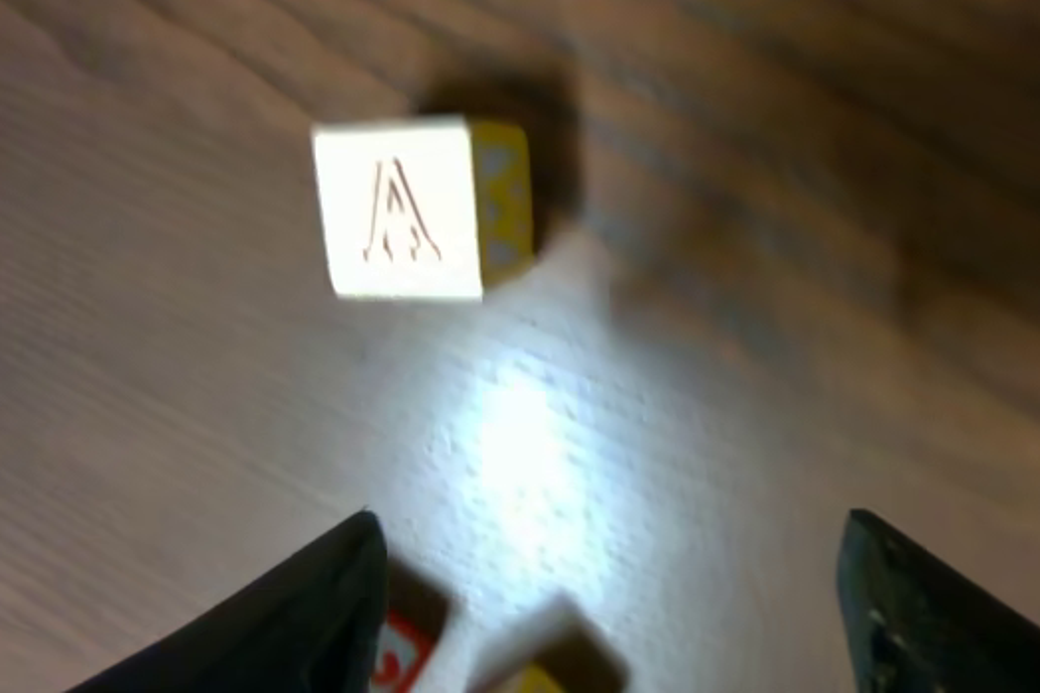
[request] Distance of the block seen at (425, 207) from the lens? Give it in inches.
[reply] 4.4 in
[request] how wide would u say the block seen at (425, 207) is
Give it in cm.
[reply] 3.9 cm
